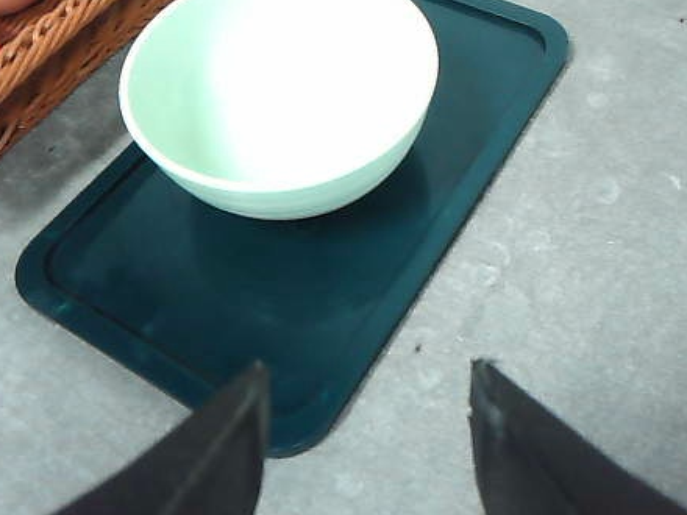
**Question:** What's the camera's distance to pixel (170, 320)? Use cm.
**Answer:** Roughly 30.3 cm.

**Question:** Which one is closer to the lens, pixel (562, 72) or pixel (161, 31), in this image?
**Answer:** Pixel (161, 31).

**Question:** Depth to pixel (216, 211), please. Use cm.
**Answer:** Roughly 33.1 cm.

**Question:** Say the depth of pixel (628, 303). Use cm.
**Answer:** Roughly 29.2 cm.

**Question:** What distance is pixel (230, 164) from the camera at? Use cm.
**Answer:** Roughly 32.6 cm.

